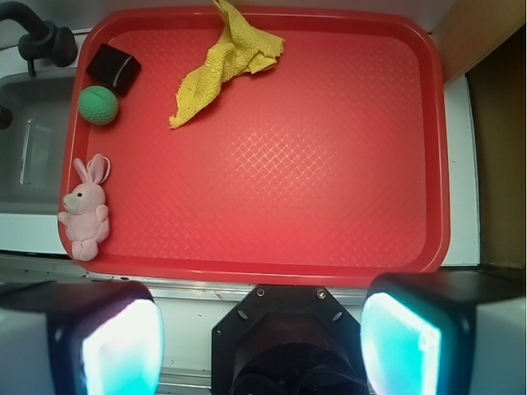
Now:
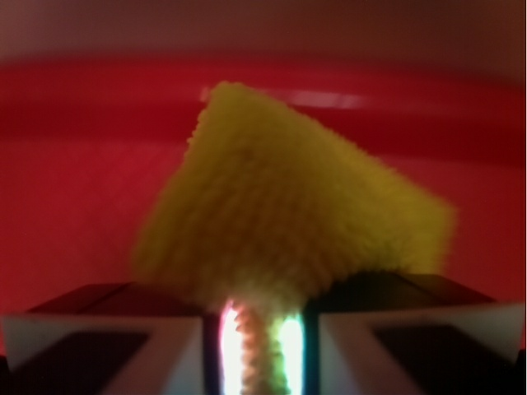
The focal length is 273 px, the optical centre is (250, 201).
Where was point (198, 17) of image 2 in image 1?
out of view
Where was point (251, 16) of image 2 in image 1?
out of view
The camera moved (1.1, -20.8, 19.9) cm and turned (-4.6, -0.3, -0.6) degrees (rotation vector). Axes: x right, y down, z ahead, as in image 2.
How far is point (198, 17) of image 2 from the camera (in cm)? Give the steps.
Match in image 1: out of view, so can't triangulate
Estimated depth ≈ 9.1 cm
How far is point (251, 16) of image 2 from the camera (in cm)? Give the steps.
Match in image 1: out of view, so can't triangulate
Estimated depth ≈ 9.1 cm
